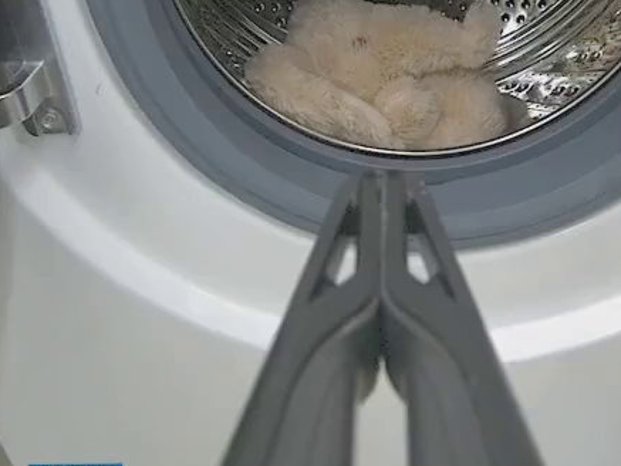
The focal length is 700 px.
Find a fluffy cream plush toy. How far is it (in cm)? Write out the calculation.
Pixel: (374, 78)
Endpoints: (251, 59), (493, 84)
Apparent span = √((493 - 251)² + (84 - 59)²) = 243 px
Actual span ≈ 19.2 cm
Distance = focal length × actual span / apparent span = 700 × 19.2 / 243 = 55.3 cm
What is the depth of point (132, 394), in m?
0.459
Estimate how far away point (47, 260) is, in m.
0.396
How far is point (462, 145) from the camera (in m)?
0.498
